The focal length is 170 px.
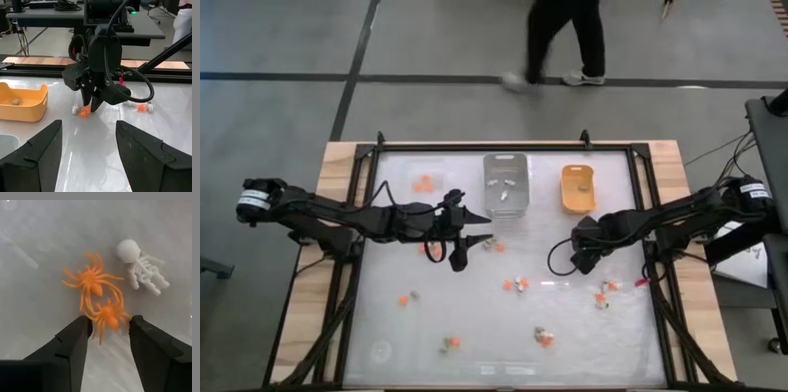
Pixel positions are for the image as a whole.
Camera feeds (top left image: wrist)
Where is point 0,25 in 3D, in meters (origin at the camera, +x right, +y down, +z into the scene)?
(-2.184, -1.619, 3.693)

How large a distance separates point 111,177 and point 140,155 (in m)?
0.26

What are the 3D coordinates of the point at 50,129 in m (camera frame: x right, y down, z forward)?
(-0.023, 0.017, 0.087)

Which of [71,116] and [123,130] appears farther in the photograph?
[71,116]

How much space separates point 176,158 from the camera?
0.213 ft

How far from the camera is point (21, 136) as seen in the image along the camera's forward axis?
37.5 cm

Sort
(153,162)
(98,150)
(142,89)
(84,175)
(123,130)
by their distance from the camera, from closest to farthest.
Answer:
(153,162) → (123,130) → (84,175) → (98,150) → (142,89)

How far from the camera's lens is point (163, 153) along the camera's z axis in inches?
2.68

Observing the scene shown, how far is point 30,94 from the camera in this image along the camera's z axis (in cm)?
46.6

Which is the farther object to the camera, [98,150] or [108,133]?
[108,133]

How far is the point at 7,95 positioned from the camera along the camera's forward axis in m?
0.46

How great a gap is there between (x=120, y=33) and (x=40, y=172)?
2.839 feet

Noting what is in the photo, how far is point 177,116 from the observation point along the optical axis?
46.5 centimetres

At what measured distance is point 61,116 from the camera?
438 mm

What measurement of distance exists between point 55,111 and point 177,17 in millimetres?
3262

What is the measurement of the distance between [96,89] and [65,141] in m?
0.14

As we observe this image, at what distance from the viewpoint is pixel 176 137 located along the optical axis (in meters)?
0.41
